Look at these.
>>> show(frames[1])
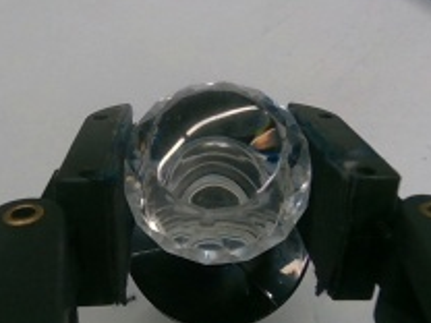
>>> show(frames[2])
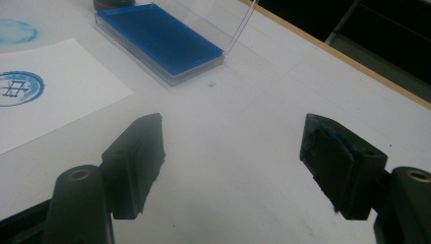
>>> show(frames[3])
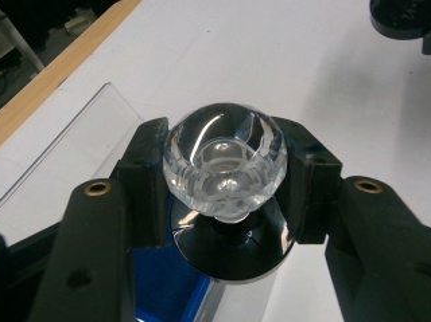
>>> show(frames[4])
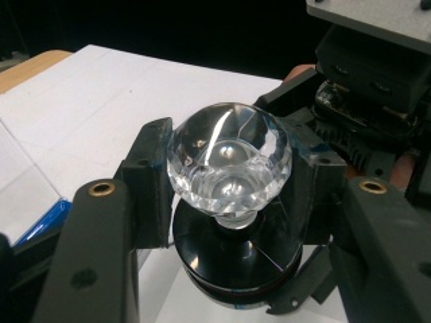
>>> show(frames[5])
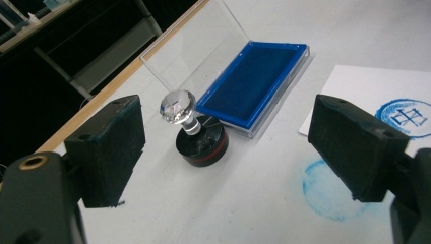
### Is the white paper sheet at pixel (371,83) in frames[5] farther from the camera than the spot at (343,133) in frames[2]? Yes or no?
yes

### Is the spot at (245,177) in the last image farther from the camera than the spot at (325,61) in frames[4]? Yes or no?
yes

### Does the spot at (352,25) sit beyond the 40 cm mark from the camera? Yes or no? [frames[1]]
no

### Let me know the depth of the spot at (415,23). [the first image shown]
about 23.1 cm

